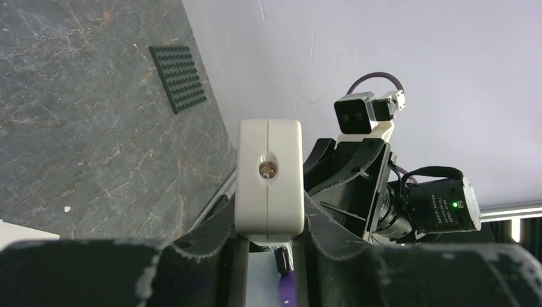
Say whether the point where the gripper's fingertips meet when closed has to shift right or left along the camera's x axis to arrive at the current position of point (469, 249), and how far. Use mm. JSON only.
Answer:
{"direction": "right", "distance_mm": 27}

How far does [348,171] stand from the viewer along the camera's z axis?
0.804ft

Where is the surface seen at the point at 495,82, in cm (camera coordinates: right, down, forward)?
(51.8, -16.9, 64.2)

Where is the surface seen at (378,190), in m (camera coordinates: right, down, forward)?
(0.094, 0.034, 0.252)

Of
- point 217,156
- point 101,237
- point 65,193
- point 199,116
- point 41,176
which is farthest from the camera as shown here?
point 217,156

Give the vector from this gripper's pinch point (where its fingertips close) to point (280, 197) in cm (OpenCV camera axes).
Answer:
(0.4, -0.7, -7.2)

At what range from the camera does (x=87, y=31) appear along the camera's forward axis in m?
0.37

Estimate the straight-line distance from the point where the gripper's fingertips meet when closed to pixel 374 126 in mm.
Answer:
192

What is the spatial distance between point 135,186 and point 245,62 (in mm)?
453

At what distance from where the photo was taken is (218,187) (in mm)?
647

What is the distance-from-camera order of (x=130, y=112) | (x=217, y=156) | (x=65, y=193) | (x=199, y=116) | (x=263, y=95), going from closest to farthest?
(x=65, y=193), (x=130, y=112), (x=199, y=116), (x=217, y=156), (x=263, y=95)

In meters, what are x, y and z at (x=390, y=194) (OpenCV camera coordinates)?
(0.124, 0.043, 0.294)

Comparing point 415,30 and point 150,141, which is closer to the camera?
point 150,141

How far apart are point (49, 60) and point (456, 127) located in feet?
2.70

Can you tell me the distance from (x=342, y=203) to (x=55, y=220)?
0.30 meters

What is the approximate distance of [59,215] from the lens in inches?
11.60

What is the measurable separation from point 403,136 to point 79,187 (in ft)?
2.33

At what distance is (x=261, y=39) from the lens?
69.8 cm

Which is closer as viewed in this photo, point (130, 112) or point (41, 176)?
point (41, 176)

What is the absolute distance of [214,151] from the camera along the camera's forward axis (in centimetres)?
65.5

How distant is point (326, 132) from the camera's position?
0.76m

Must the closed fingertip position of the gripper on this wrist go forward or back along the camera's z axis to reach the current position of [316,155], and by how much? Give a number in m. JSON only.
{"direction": "forward", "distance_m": 0.142}

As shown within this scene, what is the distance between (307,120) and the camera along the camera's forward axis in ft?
2.50

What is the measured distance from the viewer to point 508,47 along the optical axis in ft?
2.00

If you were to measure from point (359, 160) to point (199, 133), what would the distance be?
0.43 metres

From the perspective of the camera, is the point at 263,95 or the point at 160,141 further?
the point at 263,95

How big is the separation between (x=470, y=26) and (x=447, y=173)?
0.50m
